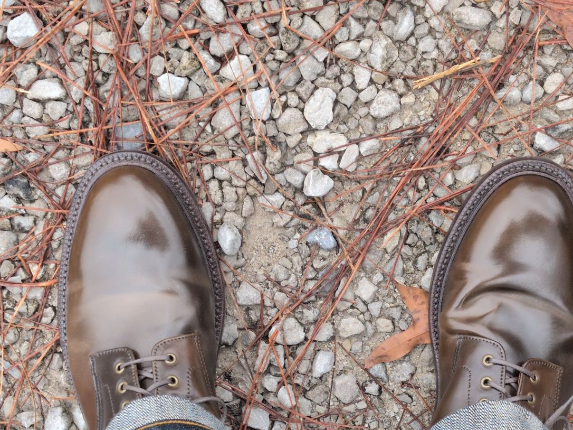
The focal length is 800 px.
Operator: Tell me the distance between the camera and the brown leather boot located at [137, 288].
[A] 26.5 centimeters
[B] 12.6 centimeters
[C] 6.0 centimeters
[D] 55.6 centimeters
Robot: D
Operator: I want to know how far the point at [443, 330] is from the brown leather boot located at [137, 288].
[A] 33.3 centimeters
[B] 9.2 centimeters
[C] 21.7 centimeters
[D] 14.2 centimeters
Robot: C
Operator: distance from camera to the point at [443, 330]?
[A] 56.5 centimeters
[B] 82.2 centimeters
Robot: A
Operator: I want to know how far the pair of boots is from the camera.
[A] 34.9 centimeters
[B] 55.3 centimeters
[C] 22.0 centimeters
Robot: B
